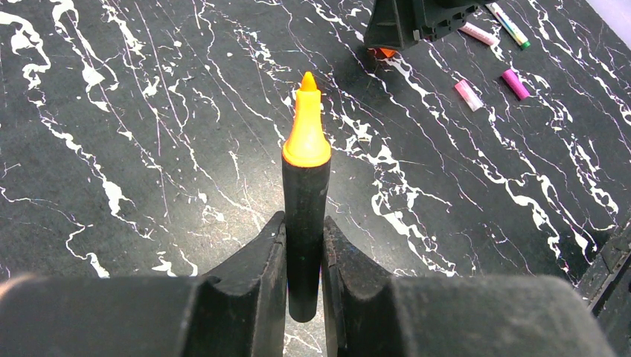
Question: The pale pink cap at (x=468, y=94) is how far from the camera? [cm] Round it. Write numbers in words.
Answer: thirty-eight centimetres

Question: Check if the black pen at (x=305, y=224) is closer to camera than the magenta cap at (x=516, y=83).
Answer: yes

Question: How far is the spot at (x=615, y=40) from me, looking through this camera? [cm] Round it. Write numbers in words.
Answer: fifty centimetres

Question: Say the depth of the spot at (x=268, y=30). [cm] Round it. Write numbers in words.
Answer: thirty-four centimetres

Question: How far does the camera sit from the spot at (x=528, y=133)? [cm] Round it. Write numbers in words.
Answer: thirty-nine centimetres

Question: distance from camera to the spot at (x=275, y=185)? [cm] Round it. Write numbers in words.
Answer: twenty-nine centimetres

